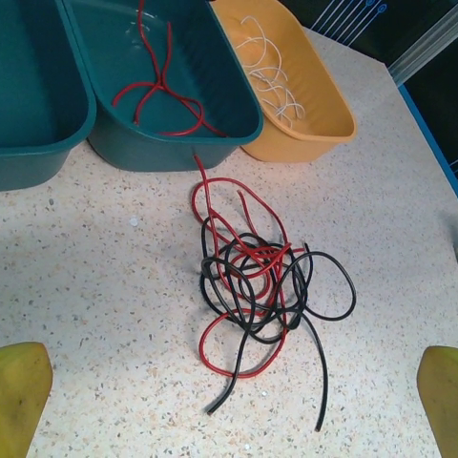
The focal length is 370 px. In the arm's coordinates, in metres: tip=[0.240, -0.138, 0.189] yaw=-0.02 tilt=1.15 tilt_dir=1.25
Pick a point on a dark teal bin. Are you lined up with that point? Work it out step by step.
Dark teal bin: pixel (9, 97)
Where the gripper would land if it went straight down: (73, 424)
Error right in the image: about -0.102 m
Error up in the image: about 0.223 m
Image right, in the arm's axes = (cos(yaw), sin(yaw)) = (cos(-0.02), sin(-0.02)) = (1.000, -0.020)
Image up, in the arm's axes = (-sin(yaw), cos(yaw)) = (0.020, 1.000)
Move = error right * image right + error up * image up = -0.102 * (1.000, -0.020) + 0.223 * (0.020, 1.000) = (-0.098, 0.225) m
Goal = tip + move = (0.240, -0.138) + (-0.098, 0.225) = (0.142, 0.087) m
Length of the move = sqrt((-0.098)^2 + 0.225^2) = 0.245 m
Lined up (within 0.02 m)? 0.245 >= 0.02, so no
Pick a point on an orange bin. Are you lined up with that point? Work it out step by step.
Orange bin: pixel (295, 135)
Where the gripper would land if it went straight down: (73, 424)
Error right in the image: about 0.141 m
Error up in the image: about 0.261 m
Image right, in the arm's axes = (cos(yaw), sin(yaw)) = (cos(-0.02), sin(-0.02)) = (1.000, -0.020)
Image up, in the arm's axes = (-sin(yaw), cos(yaw)) = (0.020, 1.000)
Move = error right * image right + error up * image up = 0.141 * (1.000, -0.020) + 0.261 * (0.020, 1.000) = (0.146, 0.258) m
Goal = tip + move = (0.240, -0.138) + (0.146, 0.258) = (0.386, 0.120) m
Length of the move = sqrt(0.146^2 + 0.258^2) = 0.296 m
Lined up (within 0.02 m)? 0.296 >= 0.02, so no
